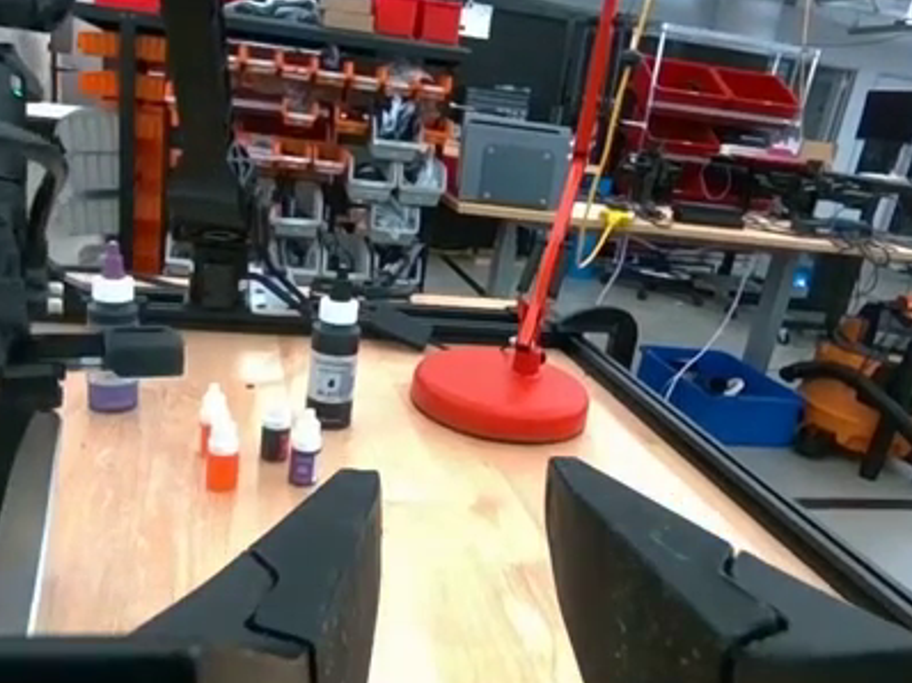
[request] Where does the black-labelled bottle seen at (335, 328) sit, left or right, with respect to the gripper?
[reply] Left
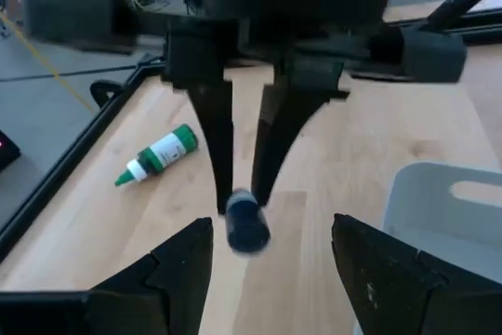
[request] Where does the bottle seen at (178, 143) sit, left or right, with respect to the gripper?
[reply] Left
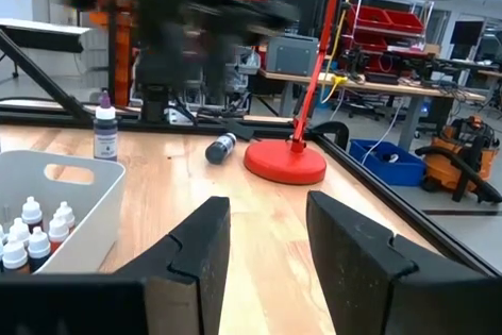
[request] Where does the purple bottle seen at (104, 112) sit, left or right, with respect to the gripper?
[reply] Left
